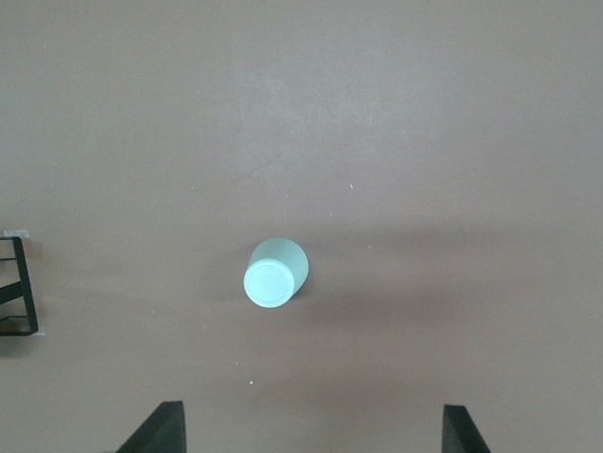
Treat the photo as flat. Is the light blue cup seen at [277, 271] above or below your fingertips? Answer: above
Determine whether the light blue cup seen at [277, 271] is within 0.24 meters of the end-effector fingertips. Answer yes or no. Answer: no
